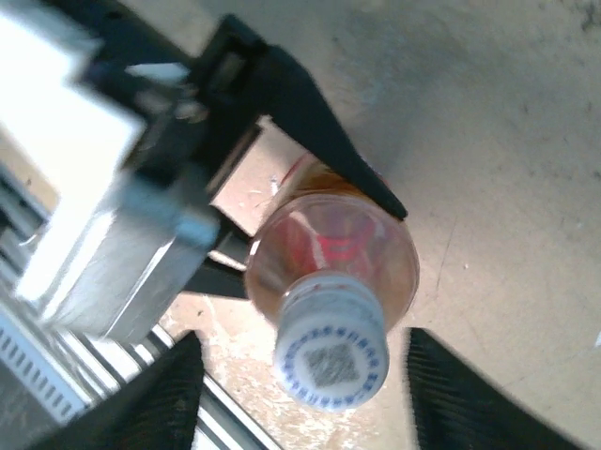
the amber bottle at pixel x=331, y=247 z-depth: 12.0 cm
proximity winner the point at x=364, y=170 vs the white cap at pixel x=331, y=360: the white cap at pixel x=331, y=360
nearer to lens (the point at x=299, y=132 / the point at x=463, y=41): the point at x=299, y=132
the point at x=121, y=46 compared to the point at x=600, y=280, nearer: the point at x=121, y=46
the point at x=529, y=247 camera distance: 24.8 cm
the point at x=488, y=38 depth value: 24.2 cm
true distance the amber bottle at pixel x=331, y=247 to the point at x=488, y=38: 21.3 cm
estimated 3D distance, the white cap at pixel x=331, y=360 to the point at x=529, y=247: 21.7 cm
